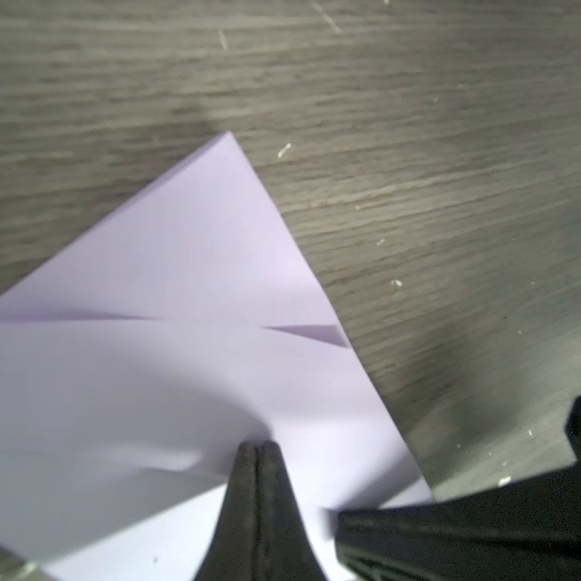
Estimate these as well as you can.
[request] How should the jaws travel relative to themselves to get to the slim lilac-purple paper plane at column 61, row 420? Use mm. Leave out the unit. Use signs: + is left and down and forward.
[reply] (+43, -28, -9)
